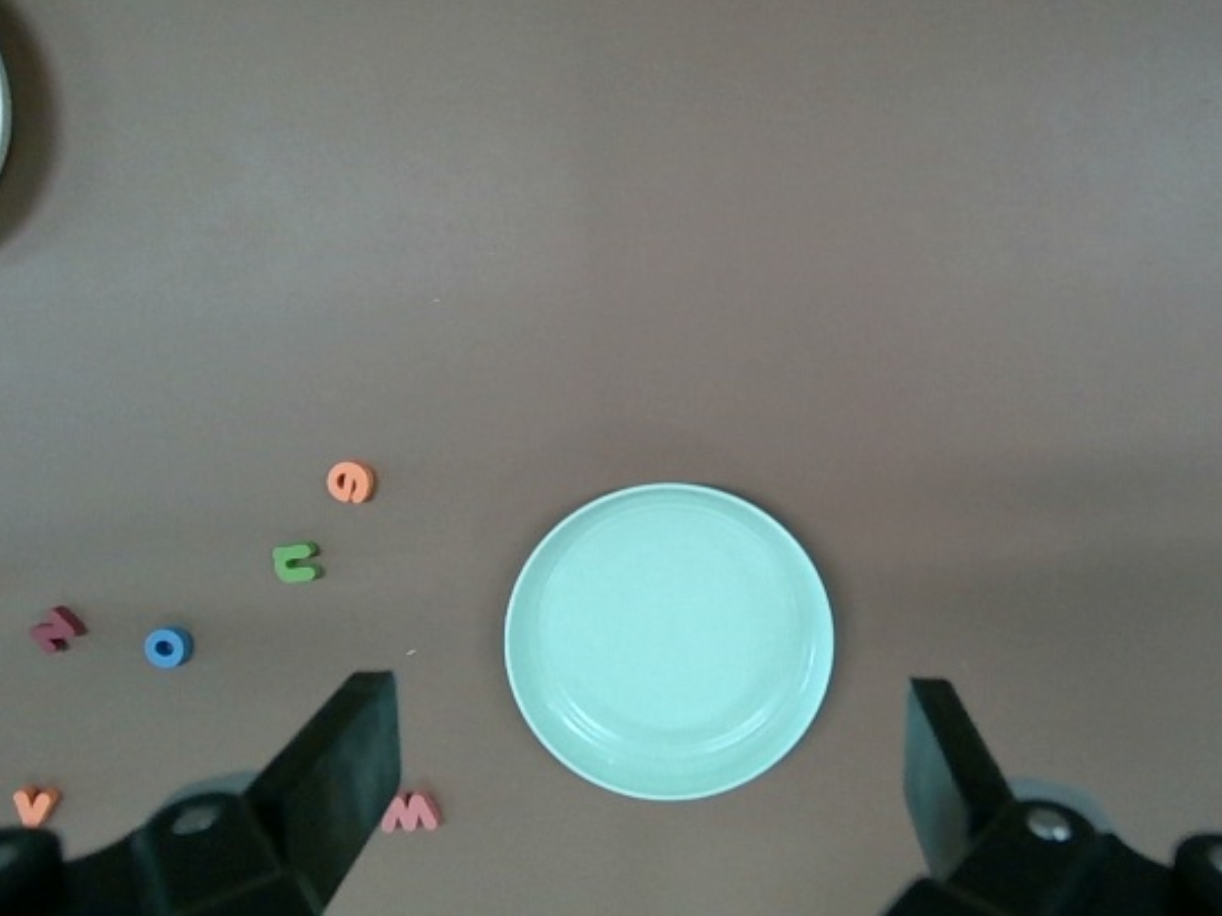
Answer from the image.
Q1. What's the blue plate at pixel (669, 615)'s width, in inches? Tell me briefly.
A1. The span of the blue plate at pixel (669, 615) from edge to edge is 7.7 inches.

